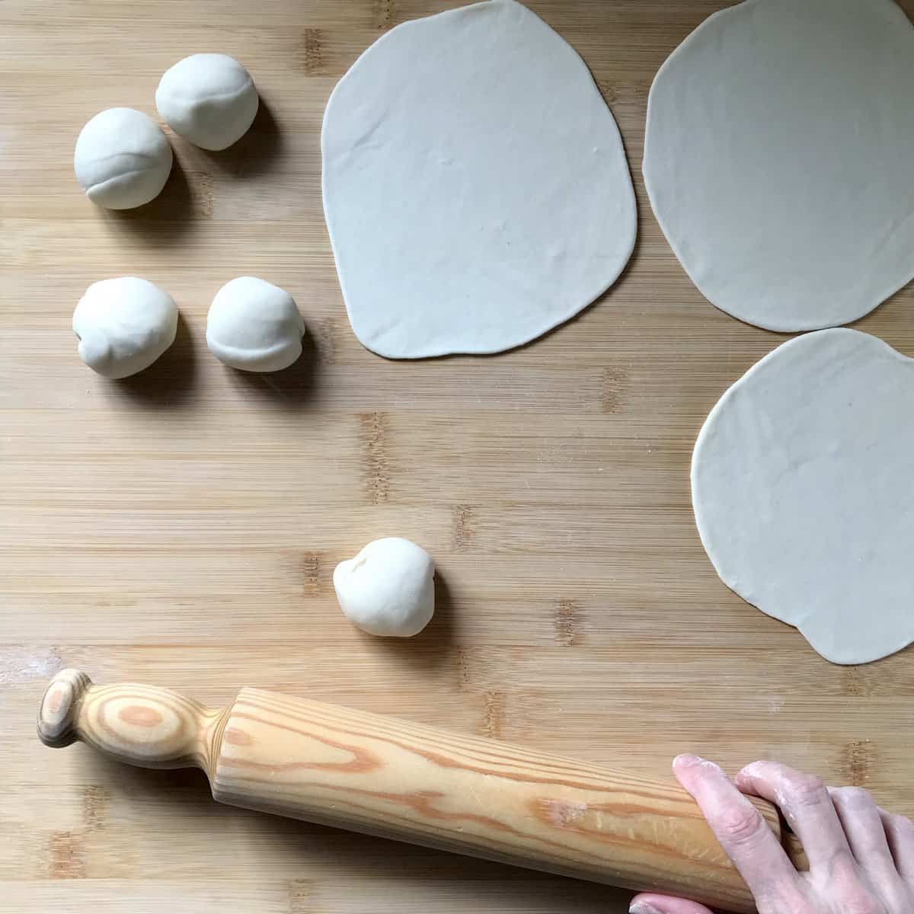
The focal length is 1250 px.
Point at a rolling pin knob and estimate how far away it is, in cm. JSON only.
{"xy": [129, 723], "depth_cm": 53.8}
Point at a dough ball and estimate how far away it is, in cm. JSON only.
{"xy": [123, 325], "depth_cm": 56.8}
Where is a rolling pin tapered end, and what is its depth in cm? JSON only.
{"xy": [62, 708], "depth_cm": 53.7}
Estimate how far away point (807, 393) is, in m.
0.610
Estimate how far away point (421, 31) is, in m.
0.603
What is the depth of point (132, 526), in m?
0.588
